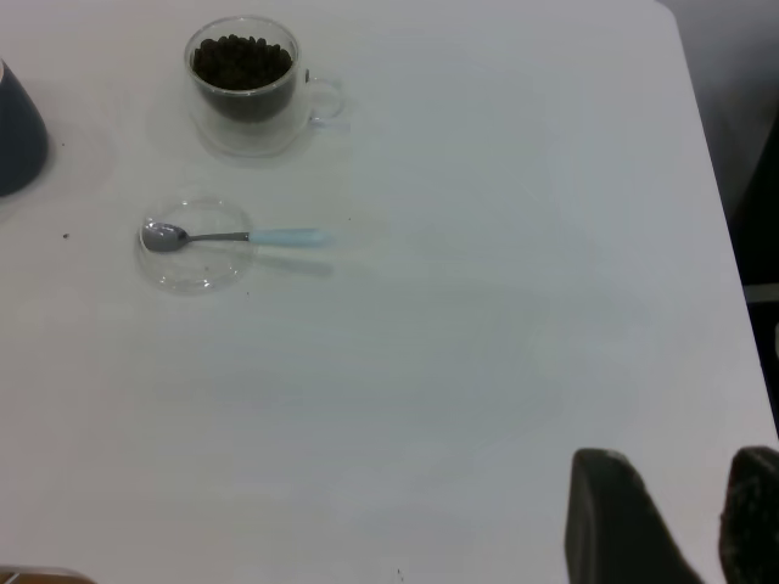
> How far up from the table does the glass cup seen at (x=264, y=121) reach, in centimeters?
about 7.3 centimeters
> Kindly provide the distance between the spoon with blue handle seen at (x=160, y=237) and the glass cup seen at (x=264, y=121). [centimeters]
about 12.5 centimeters
